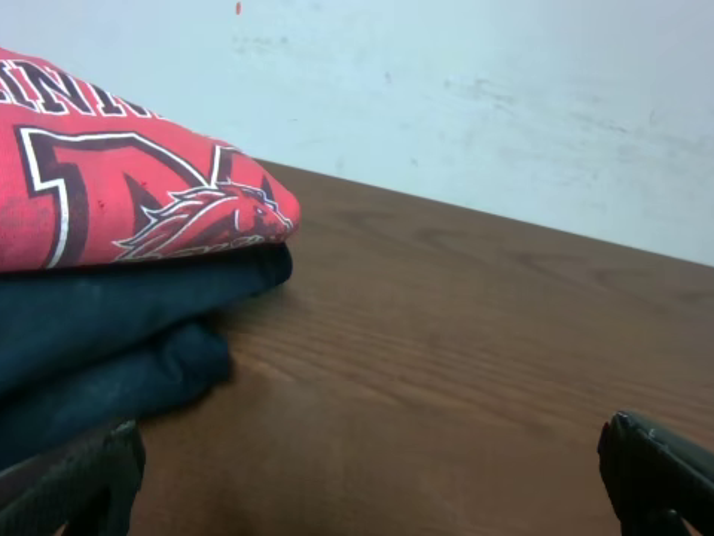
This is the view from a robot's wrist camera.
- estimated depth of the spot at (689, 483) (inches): 2.7
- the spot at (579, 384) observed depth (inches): 14.7
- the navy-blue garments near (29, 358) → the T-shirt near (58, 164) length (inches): 3.0
